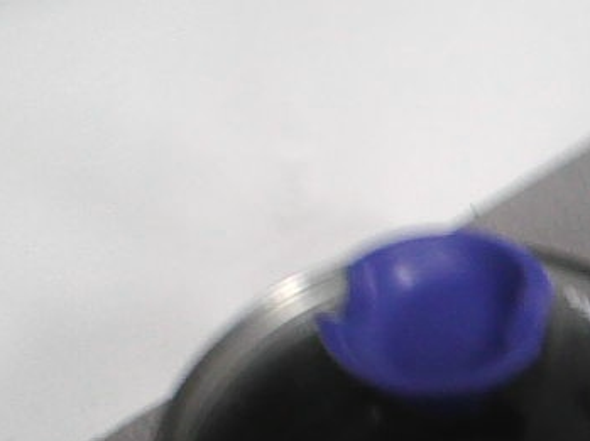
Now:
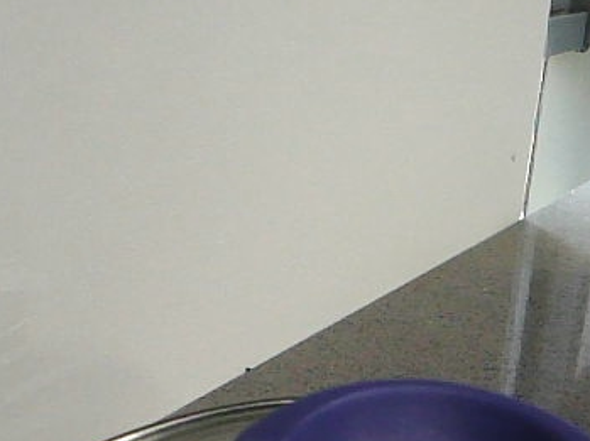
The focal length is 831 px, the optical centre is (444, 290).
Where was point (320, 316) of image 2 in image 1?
[533, 160]
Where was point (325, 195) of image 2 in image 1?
[531, 54]
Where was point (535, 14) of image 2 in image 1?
out of view
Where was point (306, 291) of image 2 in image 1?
[519, 139]
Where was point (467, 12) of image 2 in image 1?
out of view
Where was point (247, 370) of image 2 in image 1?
[471, 207]
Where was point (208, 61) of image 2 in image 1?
out of view
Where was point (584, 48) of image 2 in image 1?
out of view
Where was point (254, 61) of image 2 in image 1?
out of view
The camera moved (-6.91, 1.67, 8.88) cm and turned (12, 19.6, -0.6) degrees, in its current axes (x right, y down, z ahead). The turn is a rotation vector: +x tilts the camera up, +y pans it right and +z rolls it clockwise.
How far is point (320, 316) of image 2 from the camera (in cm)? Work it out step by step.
Same point in image 1: (533, 160)
Lens distortion: small
Corrected for the turn = (533, 160) rotated by (-12, -19.6, 0.6) degrees = (245, 335)
Disparity in x = 245 - 320 = -75 px
Pixels from centre = 245 - 444 = -199 px
Depth = (focal length * move right - pixels from centre * move ahead) / disparity = (831 * (-6.91) - (-199) * 8.88) / (-75) = (-5742.21 - (-1767.12)) / (-75) = -3975.09 / (-75) = 53.0 cm
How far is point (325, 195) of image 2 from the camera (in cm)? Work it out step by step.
Same point in image 1: (531, 54)
Lens distortion: small
Corrected for the turn = (531, 54) rotated by (-12, -19.6, 0.6) degrees = (245, 232)
Disparity in x = 245 - 325 = -80 px
Pixels from centre = 245 - 444 = -199 px
Depth = (focal length * move right - pixels from centre * move ahead) / disparity = (831 * (-6.91) - (-199) * 8.88) / (-80) = (-5742.21 - (-1767.12)) / (-80) = -3975.09 / (-80) = 49.7 cm
